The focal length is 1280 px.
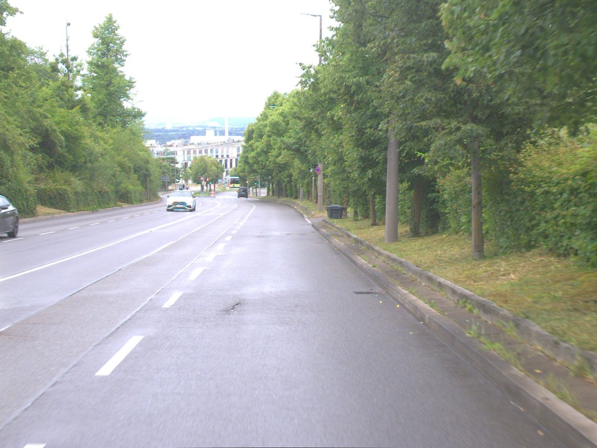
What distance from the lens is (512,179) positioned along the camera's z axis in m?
20.9

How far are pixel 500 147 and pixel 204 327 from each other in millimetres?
6638

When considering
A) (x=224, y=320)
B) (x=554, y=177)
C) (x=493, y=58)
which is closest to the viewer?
(x=493, y=58)

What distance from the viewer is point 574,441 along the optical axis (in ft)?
26.2

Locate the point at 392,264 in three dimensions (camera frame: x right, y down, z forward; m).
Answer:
(1.79, 0.78, 24.49)

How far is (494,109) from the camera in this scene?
2015 centimetres

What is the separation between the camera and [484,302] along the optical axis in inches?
581

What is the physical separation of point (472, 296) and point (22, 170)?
139ft

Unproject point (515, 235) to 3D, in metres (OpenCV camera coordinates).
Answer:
(3.53, 0.18, 20.83)

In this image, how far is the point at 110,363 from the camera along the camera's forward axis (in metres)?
11.4

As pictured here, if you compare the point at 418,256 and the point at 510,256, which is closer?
the point at 510,256

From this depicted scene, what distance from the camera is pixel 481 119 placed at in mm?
20856

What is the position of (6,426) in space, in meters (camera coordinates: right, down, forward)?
(-1.94, 1.33, 8.45)

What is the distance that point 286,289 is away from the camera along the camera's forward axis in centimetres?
2019

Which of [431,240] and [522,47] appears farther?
[431,240]

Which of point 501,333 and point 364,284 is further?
point 364,284

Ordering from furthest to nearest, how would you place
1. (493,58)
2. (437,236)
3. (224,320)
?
(437,236)
(224,320)
(493,58)

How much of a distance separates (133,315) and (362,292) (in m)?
4.78

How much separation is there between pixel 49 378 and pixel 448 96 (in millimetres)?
10613

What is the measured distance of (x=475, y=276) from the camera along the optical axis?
18084 mm

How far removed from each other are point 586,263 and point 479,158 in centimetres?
584

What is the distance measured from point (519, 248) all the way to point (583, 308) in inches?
311

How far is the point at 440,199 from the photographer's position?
32147mm
